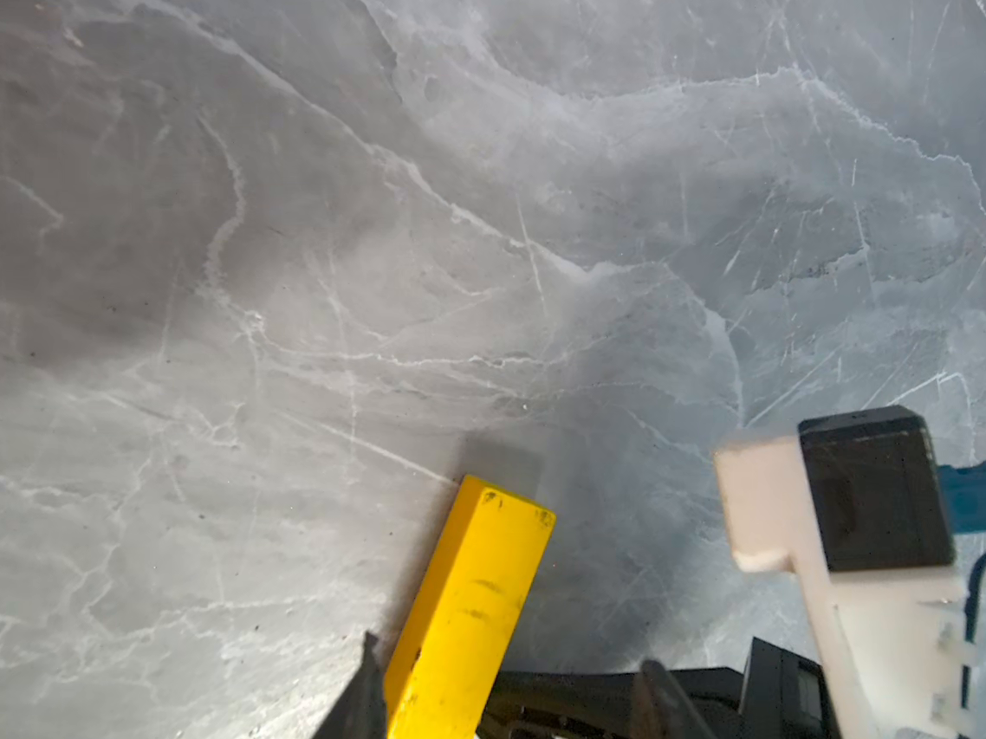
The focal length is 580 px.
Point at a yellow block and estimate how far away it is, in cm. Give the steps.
Location: (477, 581)
Opposite edges: (402, 631), (499, 667)
Apparent span = sqrt((499 - 402)**2 + (667 - 631)**2) = 103 px
True span ~ 3.2 cm
Distance = focal length * true span / apparent span = 580 * 3.2 / 103 = 18.0 cm
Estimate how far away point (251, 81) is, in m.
0.146
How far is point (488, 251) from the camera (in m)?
0.181
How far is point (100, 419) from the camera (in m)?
0.138
